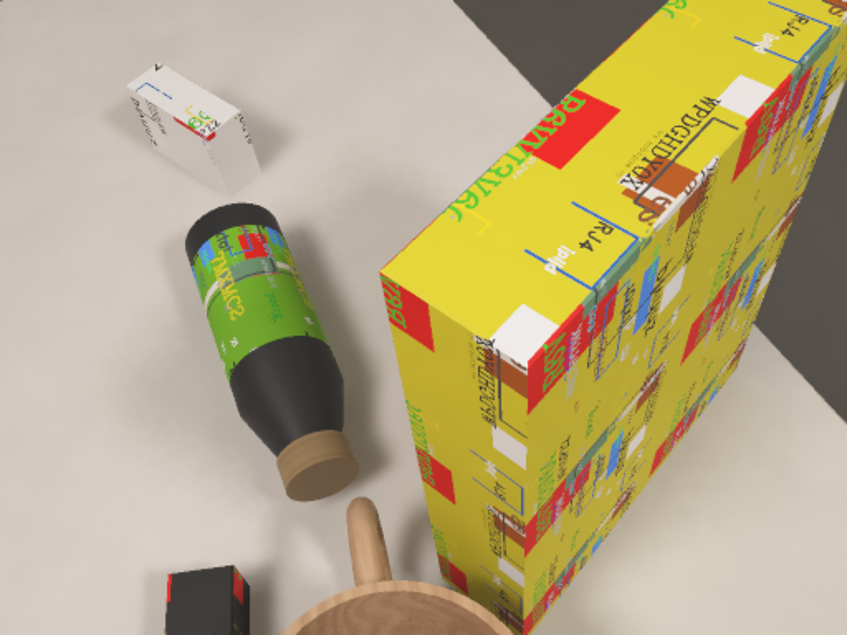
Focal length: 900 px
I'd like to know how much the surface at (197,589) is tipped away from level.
Roughly 0°.
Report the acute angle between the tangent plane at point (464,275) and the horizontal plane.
Roughly 0°.
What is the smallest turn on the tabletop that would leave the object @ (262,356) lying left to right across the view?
Roughly 68°.
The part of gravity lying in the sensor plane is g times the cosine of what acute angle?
Roughly 55°.
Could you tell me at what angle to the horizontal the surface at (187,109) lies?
Roughly 1°.
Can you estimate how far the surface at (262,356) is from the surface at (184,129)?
Roughly 151 millimeters.
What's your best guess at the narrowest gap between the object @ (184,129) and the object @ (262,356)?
Roughly 48 millimeters.
